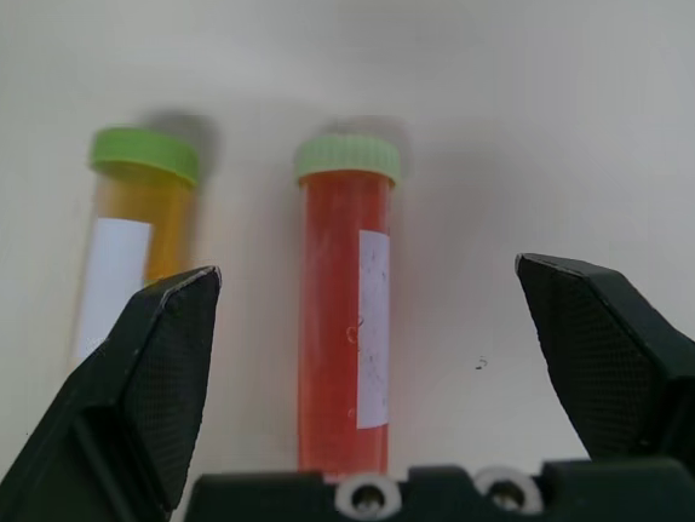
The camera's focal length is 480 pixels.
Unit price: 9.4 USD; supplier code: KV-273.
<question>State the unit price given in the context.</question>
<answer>The unit price is 9.4 USD.</answer>
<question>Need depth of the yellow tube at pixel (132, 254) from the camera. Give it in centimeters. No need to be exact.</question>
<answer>15</answer>
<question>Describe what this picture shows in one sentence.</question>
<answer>A red tube and a yellow-orange tube, both with green caps and white labels, lie on a pale surface in front of a black gripper.</answer>
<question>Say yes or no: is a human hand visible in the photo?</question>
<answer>No, there isn't one.</answer>
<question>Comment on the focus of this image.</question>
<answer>The image is somewhat soft and slightly blurry.</answer>
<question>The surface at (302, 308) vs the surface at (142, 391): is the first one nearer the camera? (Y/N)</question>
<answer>N</answer>
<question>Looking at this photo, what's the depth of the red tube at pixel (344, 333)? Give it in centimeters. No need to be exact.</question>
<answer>15</answer>
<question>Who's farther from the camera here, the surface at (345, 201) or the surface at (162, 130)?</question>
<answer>surface at (162, 130)</answer>
